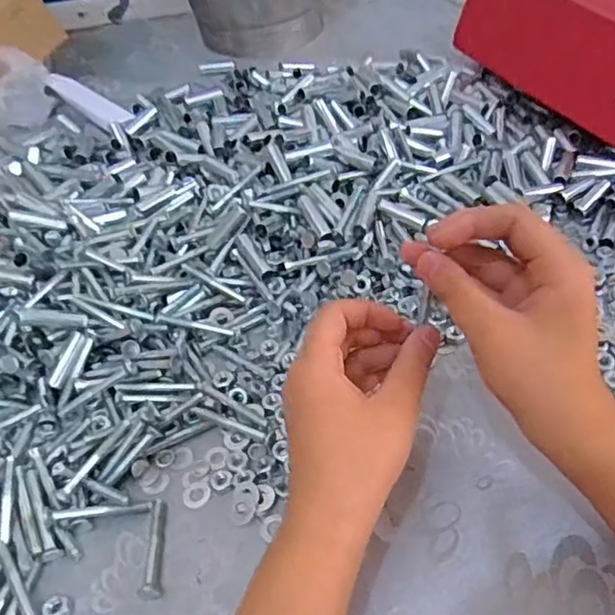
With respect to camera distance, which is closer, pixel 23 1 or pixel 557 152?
pixel 557 152

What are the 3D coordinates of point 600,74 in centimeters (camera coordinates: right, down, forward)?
(24.8, -19.4, 50.8)

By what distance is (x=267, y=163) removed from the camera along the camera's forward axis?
1.678 feet

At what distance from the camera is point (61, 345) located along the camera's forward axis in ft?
1.437

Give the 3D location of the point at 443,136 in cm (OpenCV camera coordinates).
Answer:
(12.4, -15.0, 55.2)

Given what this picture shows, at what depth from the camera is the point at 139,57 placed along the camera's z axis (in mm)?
793

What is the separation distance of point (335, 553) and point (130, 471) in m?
0.165

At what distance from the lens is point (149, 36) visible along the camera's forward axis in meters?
0.829

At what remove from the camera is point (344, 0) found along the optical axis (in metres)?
0.845

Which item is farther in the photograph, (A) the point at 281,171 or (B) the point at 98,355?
(A) the point at 281,171

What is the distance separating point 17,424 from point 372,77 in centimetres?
44.0

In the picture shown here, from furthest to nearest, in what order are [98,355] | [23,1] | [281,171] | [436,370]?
[23,1] → [281,171] → [98,355] → [436,370]

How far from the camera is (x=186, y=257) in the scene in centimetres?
47.7

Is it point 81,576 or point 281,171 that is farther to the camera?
point 281,171

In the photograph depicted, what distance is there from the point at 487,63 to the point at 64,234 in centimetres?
42.4

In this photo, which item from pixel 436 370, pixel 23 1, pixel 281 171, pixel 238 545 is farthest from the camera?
pixel 23 1

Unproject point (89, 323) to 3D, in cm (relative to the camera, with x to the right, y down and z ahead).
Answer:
(-14.5, 1.4, 44.1)

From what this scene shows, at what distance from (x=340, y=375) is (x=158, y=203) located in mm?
293

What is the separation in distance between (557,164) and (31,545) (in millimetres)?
472

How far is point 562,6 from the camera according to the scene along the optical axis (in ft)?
1.734

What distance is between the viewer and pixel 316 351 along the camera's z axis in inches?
11.70

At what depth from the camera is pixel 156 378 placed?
415mm

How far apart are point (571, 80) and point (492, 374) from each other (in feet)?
1.238
